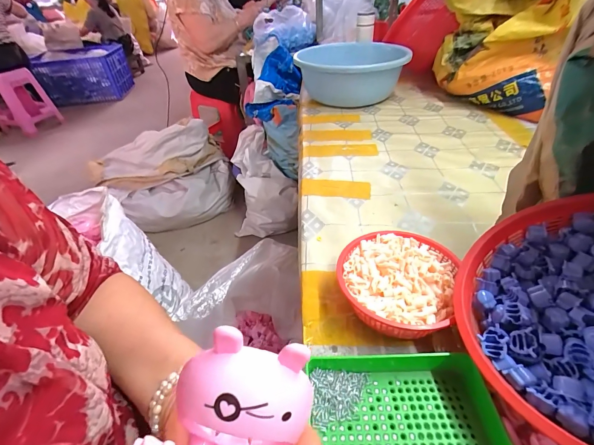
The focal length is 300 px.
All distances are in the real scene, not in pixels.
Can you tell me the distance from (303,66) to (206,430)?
88.9 cm

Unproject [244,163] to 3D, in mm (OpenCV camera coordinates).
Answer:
(-230, -258, 1326)

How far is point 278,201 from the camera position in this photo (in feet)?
4.17

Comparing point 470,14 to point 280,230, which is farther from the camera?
point 280,230

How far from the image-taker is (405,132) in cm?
71.5

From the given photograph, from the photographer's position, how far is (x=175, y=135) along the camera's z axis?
1423mm

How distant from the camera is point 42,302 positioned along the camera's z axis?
193 millimetres

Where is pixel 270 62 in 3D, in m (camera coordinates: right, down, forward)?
(-0.106, -0.649, 1.220)

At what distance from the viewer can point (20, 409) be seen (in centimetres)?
16.6

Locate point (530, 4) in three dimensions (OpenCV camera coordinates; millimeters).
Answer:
(534, -499, 689)

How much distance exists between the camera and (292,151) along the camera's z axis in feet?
4.05

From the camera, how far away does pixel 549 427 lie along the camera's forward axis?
0.643 ft

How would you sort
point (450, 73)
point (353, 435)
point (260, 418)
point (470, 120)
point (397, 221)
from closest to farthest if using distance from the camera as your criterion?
point (260, 418) < point (353, 435) < point (397, 221) < point (470, 120) < point (450, 73)

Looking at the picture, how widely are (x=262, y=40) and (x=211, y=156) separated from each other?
0.59m

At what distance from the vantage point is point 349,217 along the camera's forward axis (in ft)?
1.57

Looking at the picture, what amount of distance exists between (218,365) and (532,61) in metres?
0.92

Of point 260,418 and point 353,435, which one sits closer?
point 260,418

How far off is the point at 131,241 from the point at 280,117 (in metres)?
0.76

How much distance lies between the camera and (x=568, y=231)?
29.2 centimetres

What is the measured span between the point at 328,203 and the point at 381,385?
297mm

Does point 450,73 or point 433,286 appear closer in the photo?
point 433,286

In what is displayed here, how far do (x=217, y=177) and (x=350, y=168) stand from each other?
3.604 feet

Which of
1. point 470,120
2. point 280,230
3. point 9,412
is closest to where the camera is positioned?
point 9,412
